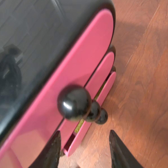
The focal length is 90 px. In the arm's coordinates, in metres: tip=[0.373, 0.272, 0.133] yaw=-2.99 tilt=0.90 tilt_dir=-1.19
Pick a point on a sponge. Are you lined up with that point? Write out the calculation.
Sponge: at (79, 125)
Spot straight below the gripper: (101, 131)
Error right in the image ≈ -0.031 m
Error up in the image ≈ 0.009 m
Image right, in the arm's axes = (cos(yaw), sin(yaw)) = (cos(-2.99), sin(-2.99)) = (-0.989, -0.151)
Image up, in the arm's axes = (-sin(yaw), cos(yaw)) = (0.151, -0.989)
Move = error right · image right + error up · image up = -0.031 · (-0.989, -0.151) + 0.009 · (0.151, -0.989) = (0.032, -0.004) m
New position = tip + move = (0.373, 0.272) + (0.032, -0.004) = (0.405, 0.268) m
Length of the move = √(0.032² + (-0.004)²) = 0.032 m
Lined up (within 0.02 m)? 0.032 ≥ 0.02, so no
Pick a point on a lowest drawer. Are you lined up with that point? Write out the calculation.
Lowest drawer: at (107, 85)
Spot straight below the gripper: (101, 131)
Error right in the image ≈ 0.022 m
Error up in the image ≈ 0.076 m
Image right, in the arm's axes = (cos(yaw), sin(yaw)) = (cos(-2.99), sin(-2.99)) = (-0.989, -0.151)
Image up, in the arm's axes = (-sin(yaw), cos(yaw)) = (0.151, -0.989)
Move = error right · image right + error up · image up = 0.022 · (-0.989, -0.151) + 0.076 · (0.151, -0.989) = (-0.010, -0.078) m
New position = tip + move = (0.373, 0.272) + (-0.010, -0.078) = (0.363, 0.194) m
Length of the move = √((-0.010)² + (-0.078)²) = 0.079 m
Lined up (within 0.02 m)? 0.079 ≥ 0.02, so no
